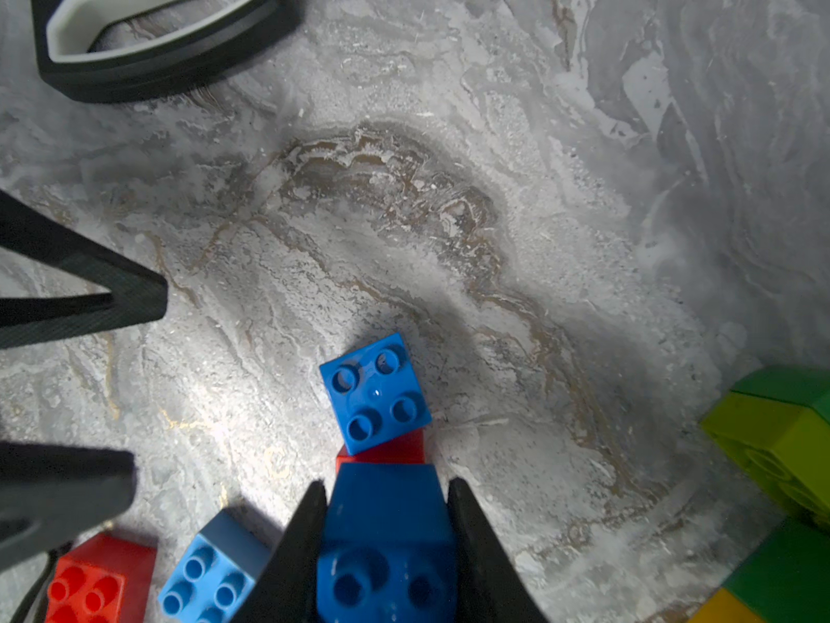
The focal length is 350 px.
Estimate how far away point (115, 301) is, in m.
0.113
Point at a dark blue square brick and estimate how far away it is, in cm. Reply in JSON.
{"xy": [370, 379], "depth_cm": 12.3}
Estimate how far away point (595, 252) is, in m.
0.157
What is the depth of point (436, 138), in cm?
16.6
